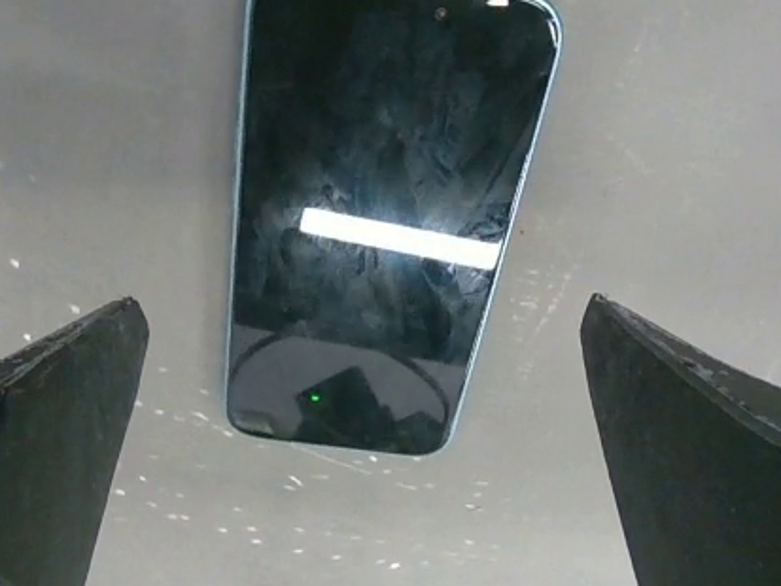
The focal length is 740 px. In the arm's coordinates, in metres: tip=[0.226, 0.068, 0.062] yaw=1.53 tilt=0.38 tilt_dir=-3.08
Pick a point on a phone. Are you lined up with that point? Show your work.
Phone: pixel (392, 103)
Going straight down, the gripper lands at: (373, 202)
Gap right in the picture: about 0.005 m
Gap up in the picture: about 0.027 m
Picture right, in the arm's axes = (cos(yaw), sin(yaw)) = (cos(1.53), sin(1.53)) = (0.041, 0.999)
Picture up, in the arm's axes = (-sin(yaw), cos(yaw)) = (-0.999, 0.041)
Move = gap right * picture right + gap up * picture up = 0.005 * (0.041, 0.999) + 0.027 * (-0.999, 0.041) = (-0.027, 0.006) m
Target = tip + move = (0.226, 0.068) + (-0.027, 0.006) = (0.199, 0.074) m
Distance to move = sqrt((-0.027)^2 + 0.006^2) = 0.028 m
Lined up (within 0.02 m)? 0.028 >= 0.02, so no
